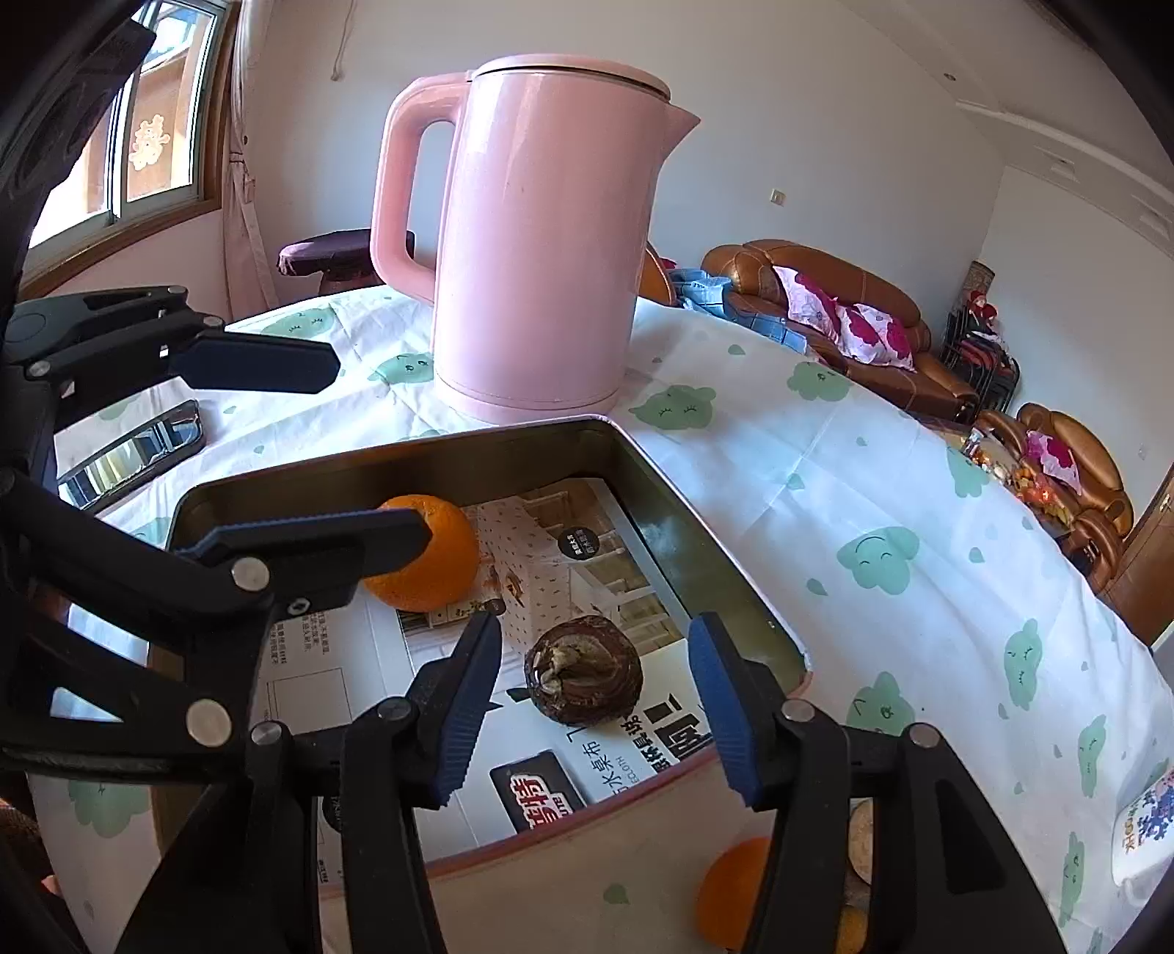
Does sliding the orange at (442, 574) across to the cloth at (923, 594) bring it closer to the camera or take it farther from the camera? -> farther
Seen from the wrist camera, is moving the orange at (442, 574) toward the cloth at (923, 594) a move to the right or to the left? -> right
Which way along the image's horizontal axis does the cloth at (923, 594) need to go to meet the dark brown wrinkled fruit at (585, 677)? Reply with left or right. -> left
